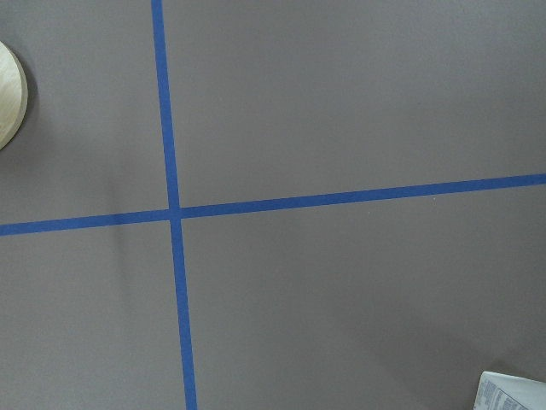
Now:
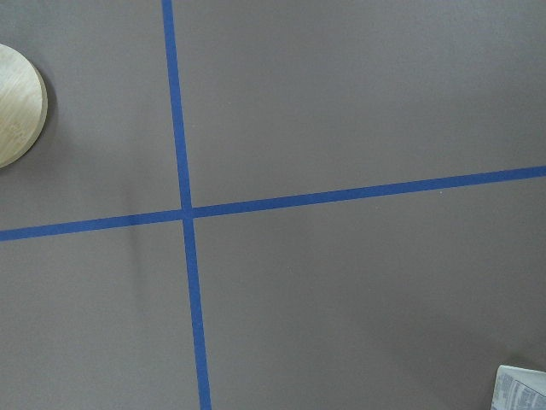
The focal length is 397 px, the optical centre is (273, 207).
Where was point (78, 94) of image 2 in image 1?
[60, 84]
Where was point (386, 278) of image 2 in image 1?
[376, 284]
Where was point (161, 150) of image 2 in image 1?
[148, 147]
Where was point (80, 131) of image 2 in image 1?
[63, 125]
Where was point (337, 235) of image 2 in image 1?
[328, 239]
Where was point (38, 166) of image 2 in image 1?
[19, 160]
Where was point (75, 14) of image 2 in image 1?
out of view
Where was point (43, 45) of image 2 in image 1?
[22, 30]
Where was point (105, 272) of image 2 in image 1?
[90, 271]
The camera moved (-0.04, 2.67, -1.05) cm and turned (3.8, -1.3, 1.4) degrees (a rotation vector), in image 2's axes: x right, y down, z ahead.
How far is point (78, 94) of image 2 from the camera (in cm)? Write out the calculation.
In image 1: (60, 84)
Lens distortion: small
Corrected for the turn = (60, 84) rotated by (-3.8, 1.3, -1.4) degrees = (73, 119)
Shift in y = 119 - 94 = 25 px
Pixels from centre = 119 - 207 = -88 px
Depth = (focal length · move down - pixels from centre · move ahead) / shift = (397 · 2.67 - (-88) · (-1.05)) / 25 = (1059.99 - 92.4) / 25 = 967.59 / 25 = 38.7 cm
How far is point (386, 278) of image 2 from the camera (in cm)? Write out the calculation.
In image 1: (376, 284)
Lens distortion: small
Corrected for the turn = (376, 284) rotated by (-3.8, 1.3, -1.4) degrees = (390, 310)
Shift in y = 310 - 278 = 32 px
Pixels from centre = 310 - 207 = 103 px
Depth = (focal length · move down - pixels from centre · move ahead) / shift = (397 · 2.67 - 103 · (-1.05)) / 32 = (1059.99 - (-108.15)) / 32 = 1168.14 / 32 = 36.5 cm
